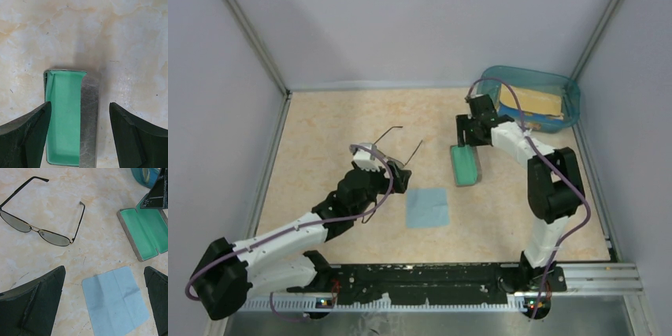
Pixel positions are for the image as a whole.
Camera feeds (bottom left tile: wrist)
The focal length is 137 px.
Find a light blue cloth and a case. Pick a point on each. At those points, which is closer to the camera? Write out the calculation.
Light blue cloth: pixel (114, 299), depth ≈ 30.2 cm
Case: pixel (149, 232), depth ≈ 37.7 cm
Compare the depths: 30.2 < 37.7
Answer: light blue cloth
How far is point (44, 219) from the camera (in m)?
0.306
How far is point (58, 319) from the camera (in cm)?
24.8
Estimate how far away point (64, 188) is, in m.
0.360
